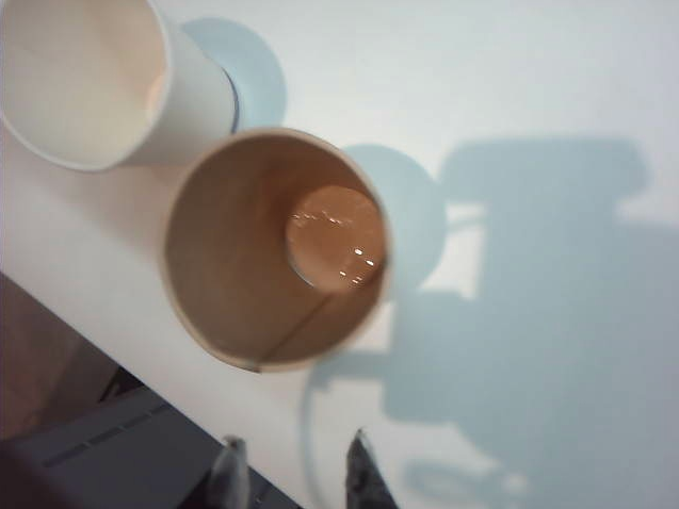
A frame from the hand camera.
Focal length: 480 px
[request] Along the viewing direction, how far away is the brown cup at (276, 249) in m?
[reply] 0.231
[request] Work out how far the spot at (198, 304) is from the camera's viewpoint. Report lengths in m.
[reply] 0.165
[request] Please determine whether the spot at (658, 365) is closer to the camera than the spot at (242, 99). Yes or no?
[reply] Yes
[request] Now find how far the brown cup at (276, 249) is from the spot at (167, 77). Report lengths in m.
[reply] 0.093
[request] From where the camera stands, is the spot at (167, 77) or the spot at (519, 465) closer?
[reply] spot at (167, 77)
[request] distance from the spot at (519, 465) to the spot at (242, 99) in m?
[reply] 0.220
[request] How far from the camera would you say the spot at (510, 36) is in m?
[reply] 0.212
